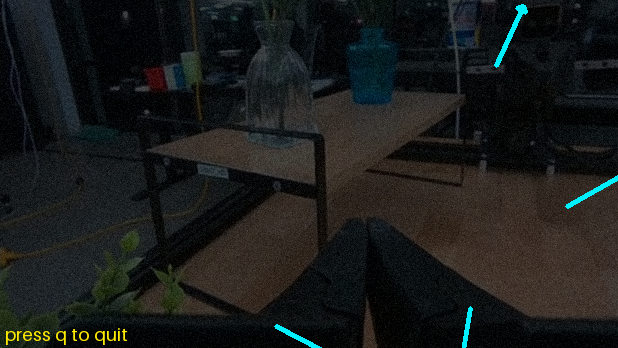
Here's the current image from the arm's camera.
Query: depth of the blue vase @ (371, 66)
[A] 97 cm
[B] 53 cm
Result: B
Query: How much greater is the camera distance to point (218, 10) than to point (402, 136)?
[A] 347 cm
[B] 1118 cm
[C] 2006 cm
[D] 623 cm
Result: A
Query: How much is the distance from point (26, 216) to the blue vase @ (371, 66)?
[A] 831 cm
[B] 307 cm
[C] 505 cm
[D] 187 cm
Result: B
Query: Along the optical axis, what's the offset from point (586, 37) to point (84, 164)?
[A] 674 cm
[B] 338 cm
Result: B
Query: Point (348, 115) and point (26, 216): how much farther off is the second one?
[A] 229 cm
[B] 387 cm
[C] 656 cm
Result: A
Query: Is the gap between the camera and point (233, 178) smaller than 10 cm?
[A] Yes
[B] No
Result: B
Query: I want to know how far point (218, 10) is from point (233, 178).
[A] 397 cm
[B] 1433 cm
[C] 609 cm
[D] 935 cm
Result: A
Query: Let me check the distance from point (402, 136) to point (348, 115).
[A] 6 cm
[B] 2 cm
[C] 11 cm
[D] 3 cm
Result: C
